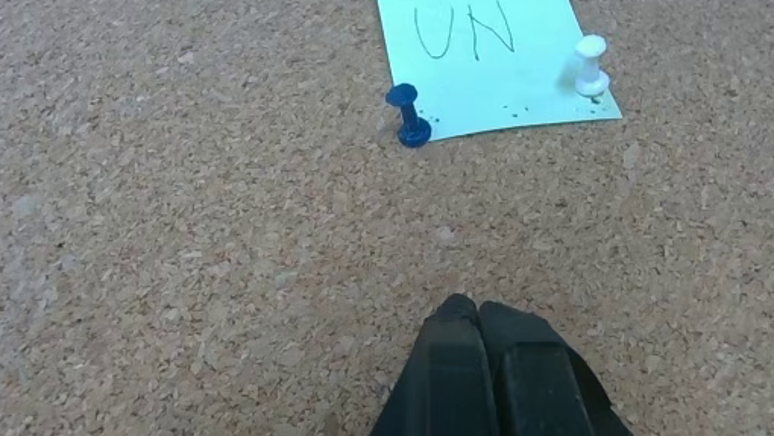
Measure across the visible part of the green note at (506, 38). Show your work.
True span ≈ 5.2 cm
Edges: (388, 53), (582, 29)
Span in the image = sqrt((582 - 388)^2 + (53 - 29)^2) = 195 px
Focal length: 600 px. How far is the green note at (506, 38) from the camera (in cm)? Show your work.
Distance from the camera = focal length * true span / span in the image = 600 * 5.2 / 195 = 16.0 cm
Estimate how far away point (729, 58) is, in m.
0.150
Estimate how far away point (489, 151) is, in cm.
13.2
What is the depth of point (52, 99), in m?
0.141
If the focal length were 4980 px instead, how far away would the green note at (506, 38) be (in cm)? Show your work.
Distance from the camera = focal length * true span / span in the image = 4980 * 5.2 / 195 = 132.8 cm
